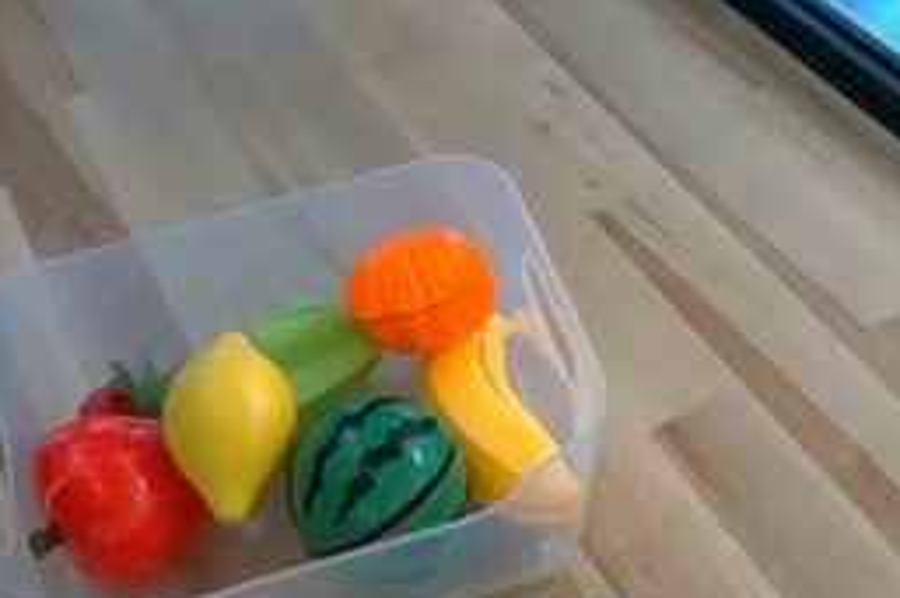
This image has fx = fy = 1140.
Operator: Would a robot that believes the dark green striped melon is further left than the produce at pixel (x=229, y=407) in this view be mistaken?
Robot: yes
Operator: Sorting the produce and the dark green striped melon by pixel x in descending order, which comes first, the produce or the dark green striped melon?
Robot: the dark green striped melon
